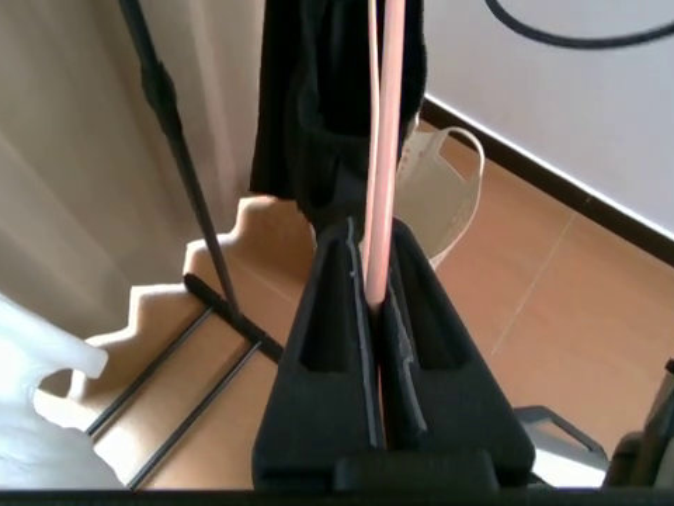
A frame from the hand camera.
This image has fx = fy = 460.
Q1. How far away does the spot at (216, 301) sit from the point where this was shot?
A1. 122 centimeters.

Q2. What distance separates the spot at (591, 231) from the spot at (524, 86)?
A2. 51 centimeters.

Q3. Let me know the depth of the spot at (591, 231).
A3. 143 centimeters.

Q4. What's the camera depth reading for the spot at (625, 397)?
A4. 119 centimeters.

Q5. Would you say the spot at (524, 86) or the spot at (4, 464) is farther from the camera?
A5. The spot at (524, 86).

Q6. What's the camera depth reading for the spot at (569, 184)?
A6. 141 centimeters.

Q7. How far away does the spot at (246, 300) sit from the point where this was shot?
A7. 127 centimeters.

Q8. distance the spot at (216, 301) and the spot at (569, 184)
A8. 111 centimeters.

